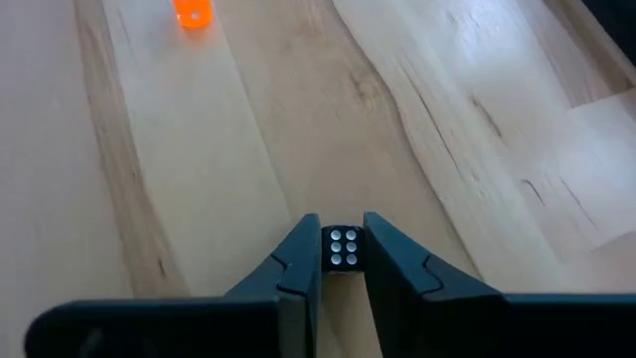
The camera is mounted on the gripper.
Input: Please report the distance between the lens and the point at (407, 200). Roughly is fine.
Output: Roughly 0.12 m.
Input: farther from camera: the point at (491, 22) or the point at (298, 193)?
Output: The point at (491, 22).
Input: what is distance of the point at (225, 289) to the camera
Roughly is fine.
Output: Roughly 0.10 m.
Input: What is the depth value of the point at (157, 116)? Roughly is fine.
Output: Roughly 0.12 m.
